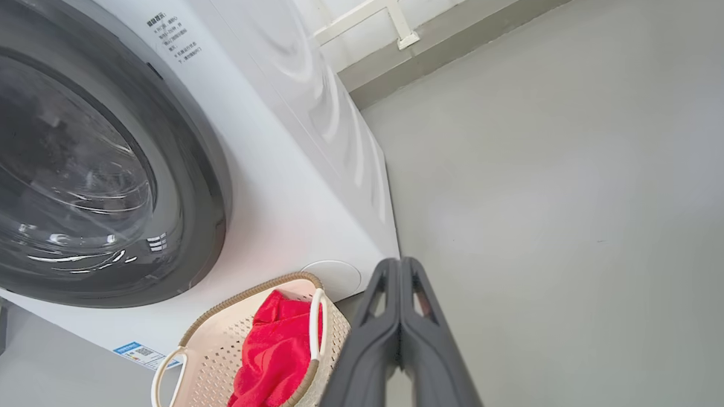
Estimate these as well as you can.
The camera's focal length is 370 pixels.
Question: Compared with the surface at (504, 1), is the surface at (561, 339) closer to the camera? Return a boolean.
Answer: true

Question: Compared with the surface at (432, 13), is the surface at (268, 88) closer to the camera? Return a boolean.
Answer: true

Question: How far does the camera sit from the surface at (279, 368), in cm? Just the number.
Answer: 50.1

Question: Work out how far the surface at (279, 181) is from the camera's viewpoint. (Unit: cm) Just the number.
Answer: 50.5

Question: how far the surface at (279, 181) from the surface at (504, 1)
(Unit: cm) Just the number.
Answer: 101.9

Question: If I'm looking through this camera, how far away is the surface at (306, 209), in cm? Just the number.
Answer: 53.8

